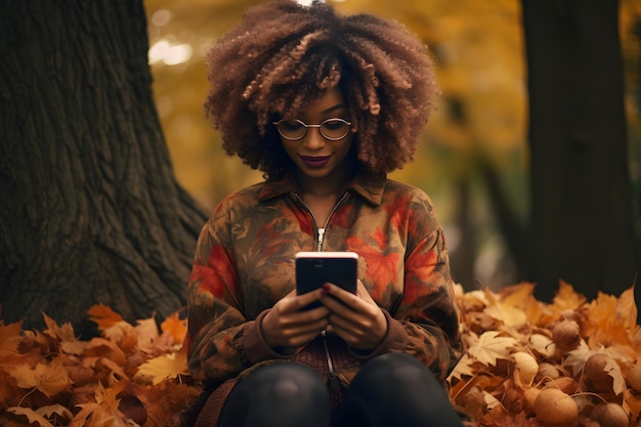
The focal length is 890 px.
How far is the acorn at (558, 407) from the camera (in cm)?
301.6
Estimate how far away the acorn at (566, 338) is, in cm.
352.7
